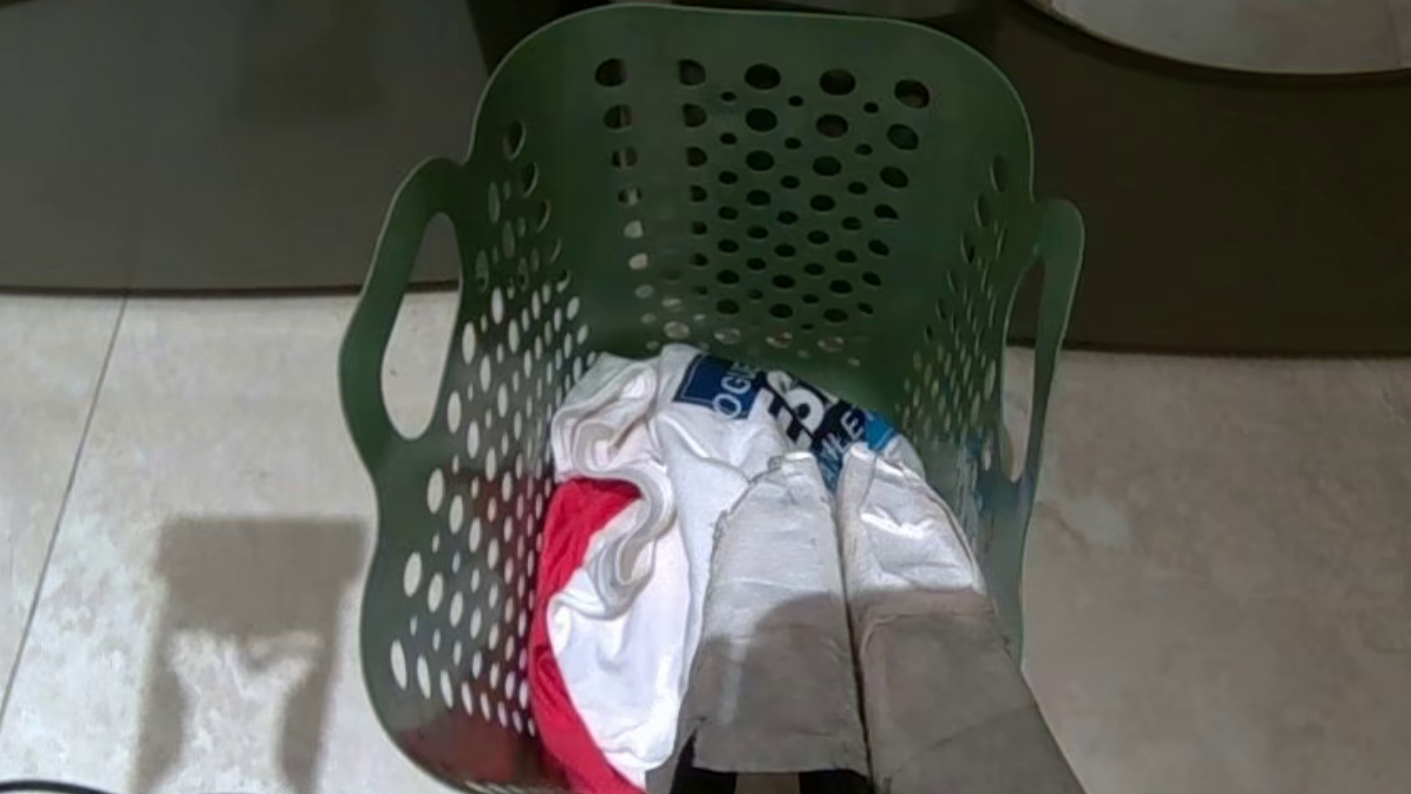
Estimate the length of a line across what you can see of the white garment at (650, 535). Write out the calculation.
True size ≈ 22.4 cm
Edges: (555, 648), (786, 376)
Size in the image = √((786 - 555)² + (648 - 376)²) = 357 px
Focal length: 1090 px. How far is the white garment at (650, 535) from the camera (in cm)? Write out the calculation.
Depth = focal length · true size / size in the image = 1090 · 22.4 / 357 = 68.4 cm
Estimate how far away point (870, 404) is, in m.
0.80
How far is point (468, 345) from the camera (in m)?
0.54
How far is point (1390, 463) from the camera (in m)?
0.80
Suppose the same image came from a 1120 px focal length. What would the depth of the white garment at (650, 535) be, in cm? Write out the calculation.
Depth = focal length · true size / size in the image = 1120 · 22.4 / 357 = 70.3 cm
